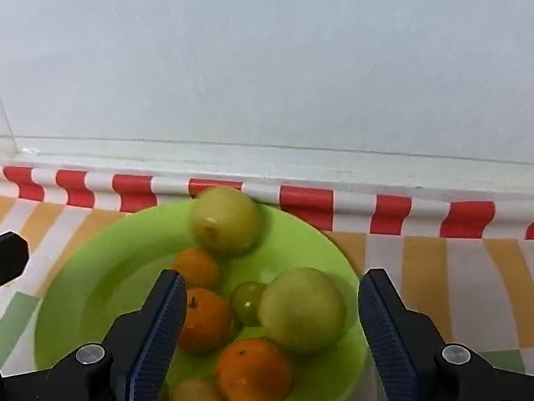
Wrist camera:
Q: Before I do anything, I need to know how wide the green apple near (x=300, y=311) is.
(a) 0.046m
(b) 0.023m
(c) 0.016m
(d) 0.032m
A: (a)
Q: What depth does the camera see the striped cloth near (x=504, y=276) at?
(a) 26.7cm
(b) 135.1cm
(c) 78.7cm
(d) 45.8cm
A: (a)
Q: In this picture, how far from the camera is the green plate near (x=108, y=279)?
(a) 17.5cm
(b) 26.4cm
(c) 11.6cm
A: (b)
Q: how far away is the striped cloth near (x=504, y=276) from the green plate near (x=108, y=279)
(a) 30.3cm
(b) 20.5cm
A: (a)
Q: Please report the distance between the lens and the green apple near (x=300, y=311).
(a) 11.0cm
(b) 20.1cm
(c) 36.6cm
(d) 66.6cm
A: (b)
